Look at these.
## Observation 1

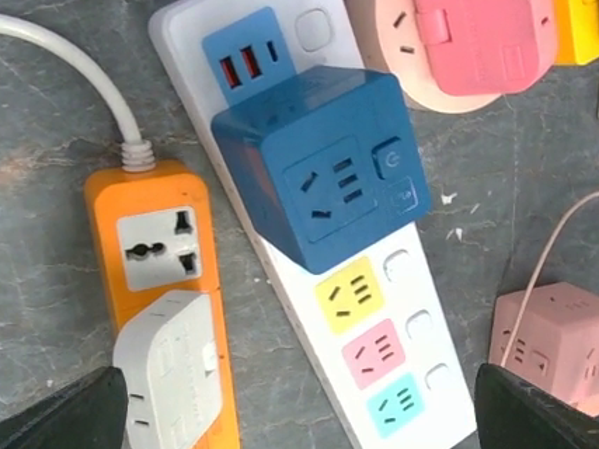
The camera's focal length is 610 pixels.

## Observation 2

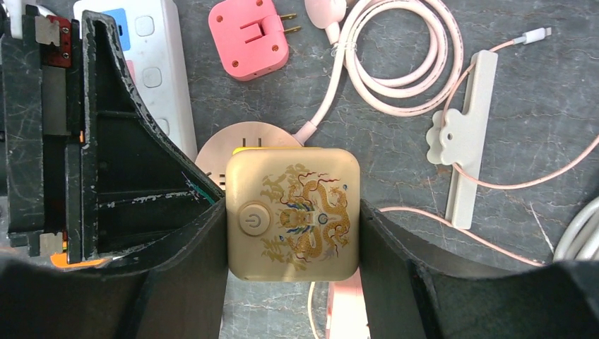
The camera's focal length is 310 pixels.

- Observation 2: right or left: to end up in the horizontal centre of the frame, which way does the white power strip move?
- right
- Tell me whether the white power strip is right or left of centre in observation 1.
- right
